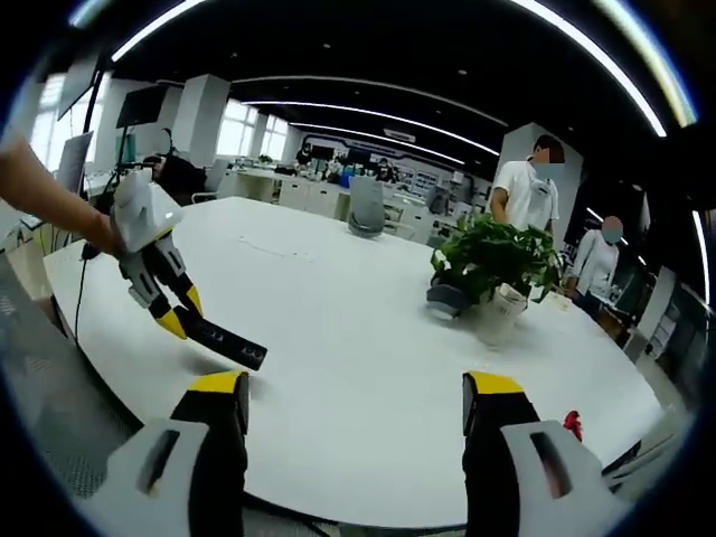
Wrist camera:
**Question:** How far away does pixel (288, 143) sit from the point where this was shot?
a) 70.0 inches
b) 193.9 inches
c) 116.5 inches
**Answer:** b

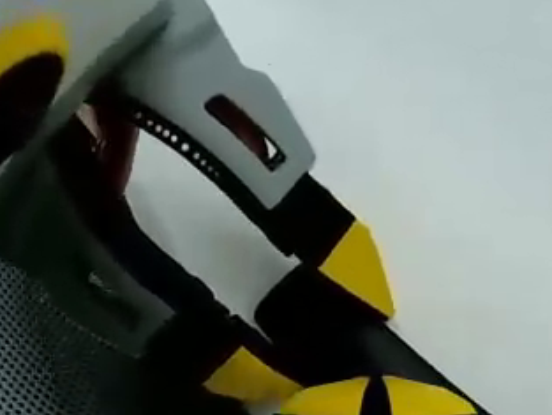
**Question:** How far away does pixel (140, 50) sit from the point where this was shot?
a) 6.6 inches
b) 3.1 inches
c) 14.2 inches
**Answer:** b

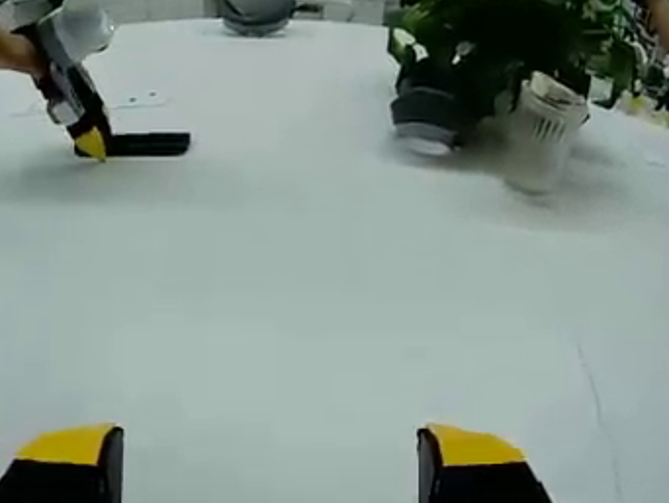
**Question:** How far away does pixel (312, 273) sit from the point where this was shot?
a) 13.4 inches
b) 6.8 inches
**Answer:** a

